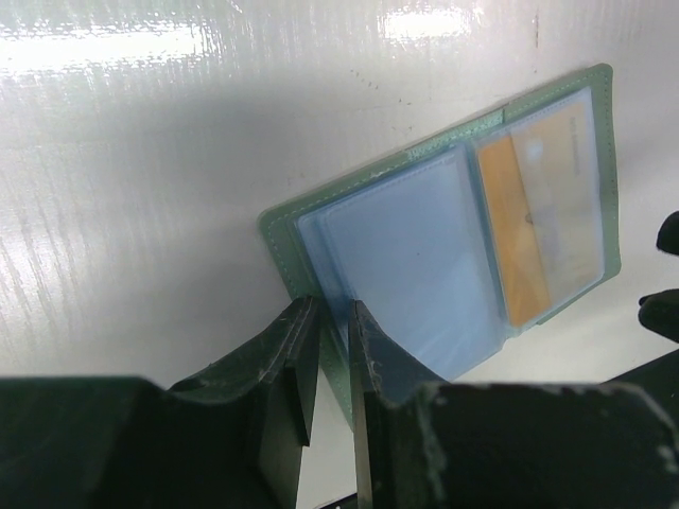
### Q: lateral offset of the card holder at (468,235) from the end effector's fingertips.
Close to 0.055 metres right.

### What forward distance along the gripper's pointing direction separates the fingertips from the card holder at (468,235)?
About 0.033 metres along the axis.

